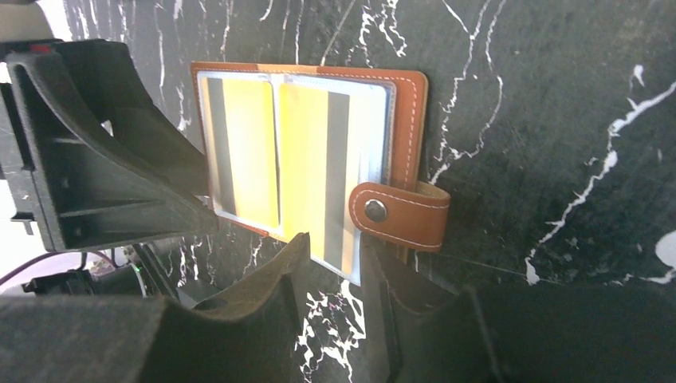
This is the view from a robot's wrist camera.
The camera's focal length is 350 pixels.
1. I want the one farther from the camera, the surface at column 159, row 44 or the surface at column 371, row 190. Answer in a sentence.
The more distant is the surface at column 159, row 44.
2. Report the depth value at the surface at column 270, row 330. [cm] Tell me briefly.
Somewhere near 6.3 cm.
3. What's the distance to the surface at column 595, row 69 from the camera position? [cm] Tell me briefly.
Depth: 9.2 cm.
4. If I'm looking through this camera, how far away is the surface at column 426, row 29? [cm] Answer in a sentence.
I'd say 12.3 cm.
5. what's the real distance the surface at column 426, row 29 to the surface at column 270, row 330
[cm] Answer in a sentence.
They're about 11.2 cm apart.
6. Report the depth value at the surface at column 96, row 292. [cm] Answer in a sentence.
It's about 47.7 cm away.
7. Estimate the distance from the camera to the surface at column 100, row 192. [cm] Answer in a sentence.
The camera is 18.9 cm from the surface at column 100, row 192.
